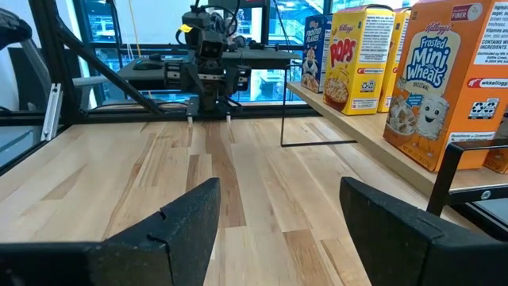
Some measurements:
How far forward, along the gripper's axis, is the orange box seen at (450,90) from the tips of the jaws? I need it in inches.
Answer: Around 3.3in forward.
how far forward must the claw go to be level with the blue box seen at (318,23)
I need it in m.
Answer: 0.375m more.
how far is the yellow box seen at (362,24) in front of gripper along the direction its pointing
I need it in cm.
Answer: Something like 21.5cm.
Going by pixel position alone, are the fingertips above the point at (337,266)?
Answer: Yes.
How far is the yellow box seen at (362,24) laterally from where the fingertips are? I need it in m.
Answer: It's 0.103m right.
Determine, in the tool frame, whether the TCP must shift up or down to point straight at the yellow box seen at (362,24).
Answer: Shift up.
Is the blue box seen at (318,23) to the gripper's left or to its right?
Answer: Hmm, right.
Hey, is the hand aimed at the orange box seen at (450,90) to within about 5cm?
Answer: no
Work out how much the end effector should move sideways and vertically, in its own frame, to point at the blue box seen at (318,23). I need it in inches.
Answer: It's 3.5in right and 3.6in up in the gripper's frame.
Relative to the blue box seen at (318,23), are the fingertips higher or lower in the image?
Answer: The fingertips are lower in the image.
